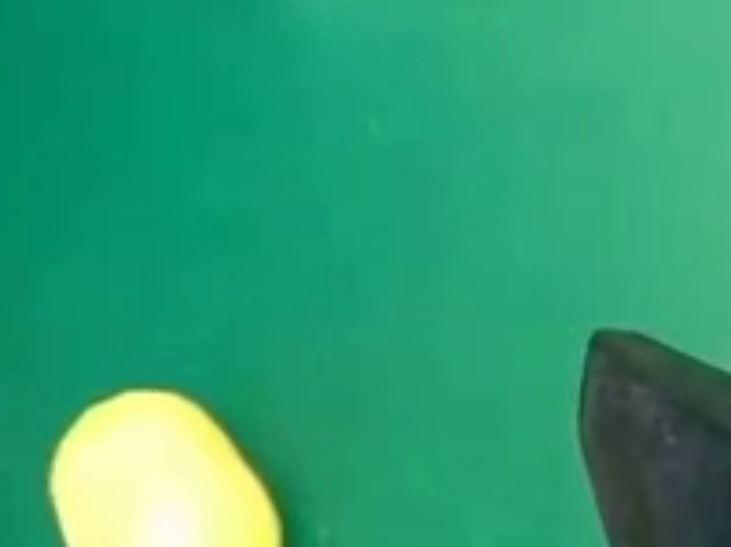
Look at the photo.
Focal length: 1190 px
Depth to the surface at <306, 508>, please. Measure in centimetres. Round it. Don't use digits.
Thirty-three centimetres.

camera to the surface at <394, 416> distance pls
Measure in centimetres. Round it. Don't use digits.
Thirty-three centimetres.

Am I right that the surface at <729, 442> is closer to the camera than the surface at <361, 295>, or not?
Yes.

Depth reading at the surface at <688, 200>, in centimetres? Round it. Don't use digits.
Thirty-one centimetres.

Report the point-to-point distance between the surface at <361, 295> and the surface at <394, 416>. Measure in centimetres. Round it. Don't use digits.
Four centimetres.

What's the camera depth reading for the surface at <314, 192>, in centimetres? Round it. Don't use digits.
Thirty-seven centimetres.

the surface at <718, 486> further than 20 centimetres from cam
No.

